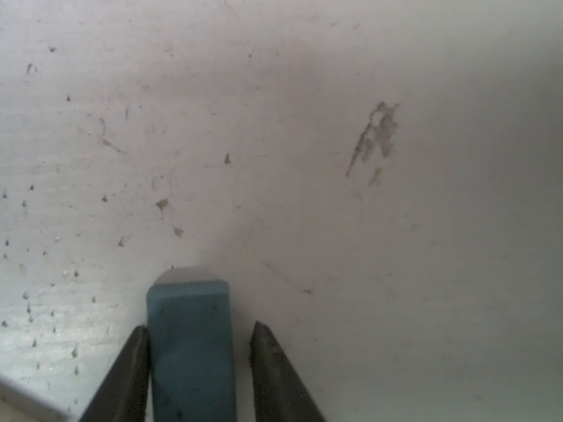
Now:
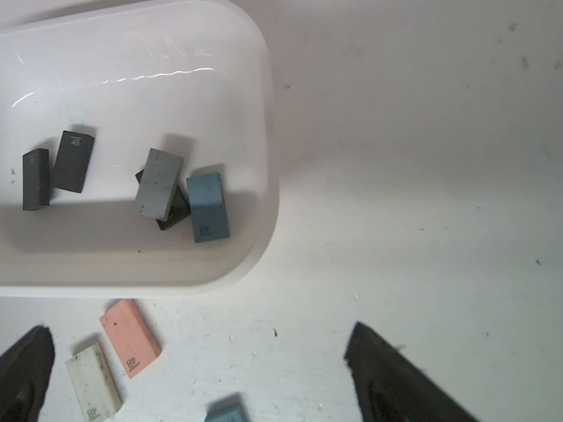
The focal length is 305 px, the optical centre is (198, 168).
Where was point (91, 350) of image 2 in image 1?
out of view
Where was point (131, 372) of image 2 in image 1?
out of view
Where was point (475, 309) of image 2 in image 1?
out of view
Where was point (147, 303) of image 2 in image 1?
out of view
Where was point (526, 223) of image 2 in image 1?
out of view
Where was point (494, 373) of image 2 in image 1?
out of view
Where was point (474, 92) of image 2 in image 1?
out of view
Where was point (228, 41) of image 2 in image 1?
out of view
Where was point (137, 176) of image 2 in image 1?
out of view
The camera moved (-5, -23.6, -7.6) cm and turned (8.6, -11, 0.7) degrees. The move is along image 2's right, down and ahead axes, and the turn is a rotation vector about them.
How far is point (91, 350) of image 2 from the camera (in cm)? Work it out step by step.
Match in image 1: out of view, so can't triangulate
Depth ≈ 21.8 cm
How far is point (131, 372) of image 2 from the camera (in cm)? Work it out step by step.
Match in image 1: out of view, so can't triangulate
Depth ≈ 21.0 cm
